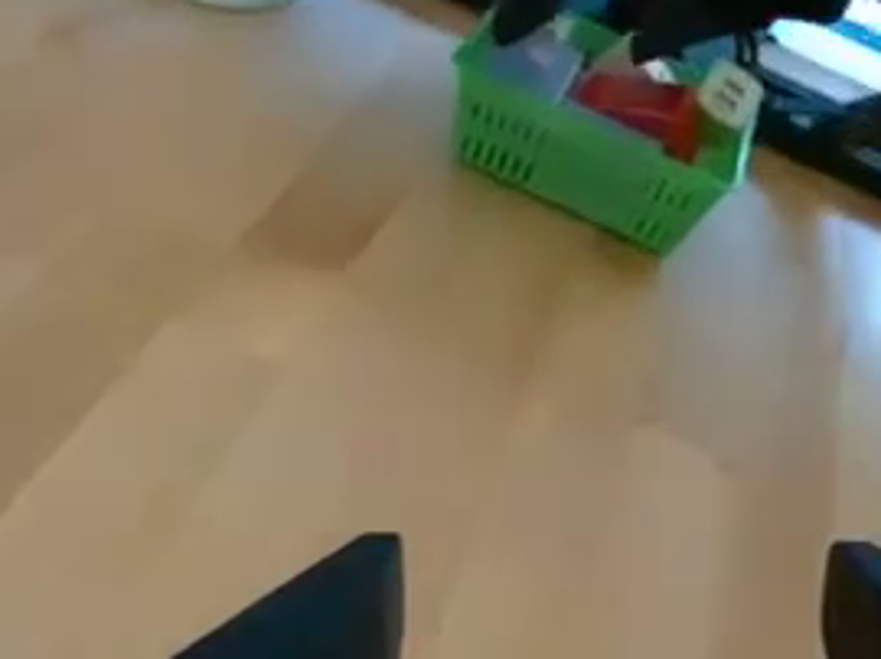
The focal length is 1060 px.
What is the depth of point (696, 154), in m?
0.57
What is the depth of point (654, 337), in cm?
50.8
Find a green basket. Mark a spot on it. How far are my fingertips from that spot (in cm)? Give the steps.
Where the fingertips would meet: at (610, 583), depth ≈ 11.0 cm
Green basket: at (543, 145), depth ≈ 53.3 cm
Forward = object depth − fingertip depth = 53.3 − 11.0 = 42.3 cm
Right of the fingertips ≈ 0.6 cm
Down from the fingertips ≈ -14.7 cm
Total distance = √(forward² + right² + down²) = √(42.3² + 0.6² + (-14.7)²) = 44.8 cm
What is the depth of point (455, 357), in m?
0.45
